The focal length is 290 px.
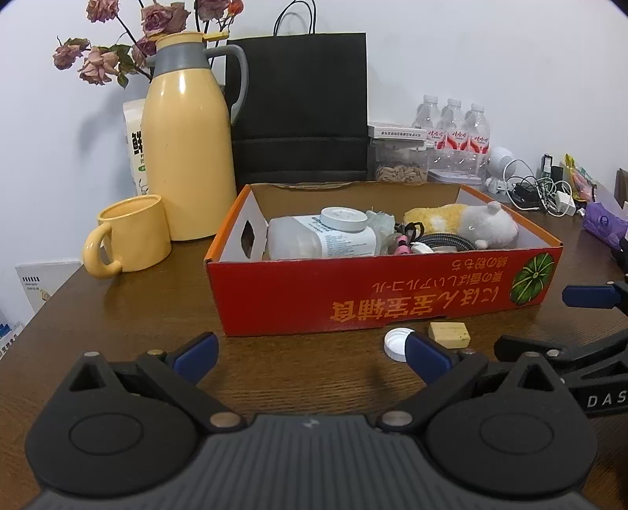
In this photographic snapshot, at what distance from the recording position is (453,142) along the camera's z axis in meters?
0.55

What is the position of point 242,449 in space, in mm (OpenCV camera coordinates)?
(-14, 37, 48)

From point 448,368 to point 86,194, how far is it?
86.6 centimetres

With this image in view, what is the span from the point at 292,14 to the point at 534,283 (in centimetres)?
64.4

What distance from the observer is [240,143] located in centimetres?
48.8

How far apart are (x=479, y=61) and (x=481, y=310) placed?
0.64 m

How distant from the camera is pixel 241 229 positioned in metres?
0.29

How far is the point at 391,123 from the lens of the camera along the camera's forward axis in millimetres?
577

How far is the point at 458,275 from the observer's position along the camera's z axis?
8.33 inches

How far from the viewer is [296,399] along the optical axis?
17.6 cm

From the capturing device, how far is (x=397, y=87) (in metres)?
0.54

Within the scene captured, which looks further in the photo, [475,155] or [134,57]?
[475,155]

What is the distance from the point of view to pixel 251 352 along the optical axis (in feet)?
0.70

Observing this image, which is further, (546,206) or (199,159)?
(546,206)

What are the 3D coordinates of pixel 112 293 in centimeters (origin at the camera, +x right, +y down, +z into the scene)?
(-23.5, 3.7, 28.6)

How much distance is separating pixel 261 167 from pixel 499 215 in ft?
1.31

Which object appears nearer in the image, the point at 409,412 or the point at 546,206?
the point at 409,412
